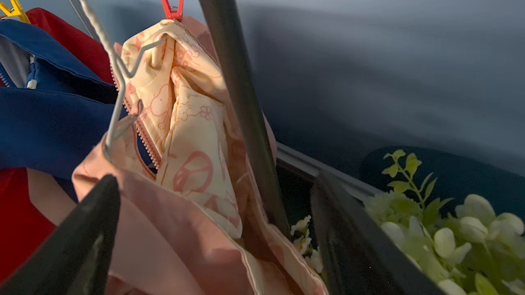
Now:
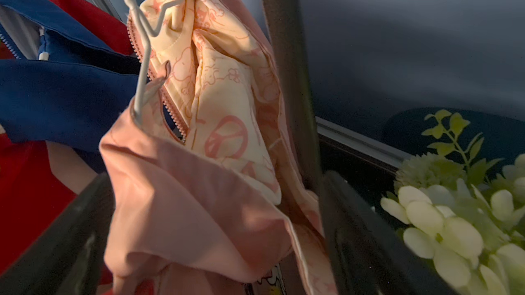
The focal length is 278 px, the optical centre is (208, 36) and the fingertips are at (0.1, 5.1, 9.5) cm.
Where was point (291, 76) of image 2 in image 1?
[246, 118]
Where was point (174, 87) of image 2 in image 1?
[151, 122]
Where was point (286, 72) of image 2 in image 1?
[241, 114]
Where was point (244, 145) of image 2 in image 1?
[209, 179]
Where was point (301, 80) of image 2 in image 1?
[255, 122]
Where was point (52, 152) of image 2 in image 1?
[33, 179]
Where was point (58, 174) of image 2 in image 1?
[36, 201]
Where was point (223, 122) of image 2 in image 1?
[191, 157]
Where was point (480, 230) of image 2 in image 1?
[423, 266]
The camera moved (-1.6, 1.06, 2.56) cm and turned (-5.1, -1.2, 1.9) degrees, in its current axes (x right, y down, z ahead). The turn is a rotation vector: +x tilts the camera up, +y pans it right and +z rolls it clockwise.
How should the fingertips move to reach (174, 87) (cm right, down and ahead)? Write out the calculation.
Same point in image 1: (151, 122)
Lens distortion: small, but non-square pixels can throw off triangulation
Depth ~ 25.0 cm
Right of the camera ~ -3.1 cm
Down from the camera ~ 4.3 cm
From the fingertips = (right, down, depth) - fingertips = (-3.1, 4.3, 25.0) - (0.1, 5.1, 9.5) = (-3.2, -0.8, 15.5) cm
Is that point where the fingertips would close? no
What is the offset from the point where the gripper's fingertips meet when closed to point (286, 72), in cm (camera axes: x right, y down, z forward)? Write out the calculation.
Same point in image 1: (241, 114)
Lens distortion: small
Without the rotation = (241, 114) rotated by (5.1, 1.2, -1.9) degrees = (248, 87)
Shift in x = 248 - 286 = -38 px
Pixels from centre = 248 - 208 = 40 px
Depth = (focal length * move right - pixels from centre * move ahead) / shift = (278 * (-1.6) - 40 * 2.56) / (-38) = (-444.8 - 102.4) / (-38) = -547.2 / (-38) = 14.4 cm
Right of the camera = (x - centre x) * depth / focal length = (286 - 208) * 14.4 / 278 = 4.0 cm
Down from the camera = (y - centre y) * depth / focal length = (72 - 36) * 14.4 / 278 = 1.9 cm
From the fingertips = (right, down, depth) - fingertips = (4.0, 1.9, 14.4) - (0.1, 5.1, 9.5) = (3.9, -3.2, 4.9) cm
Is that point where the fingertips would close? no
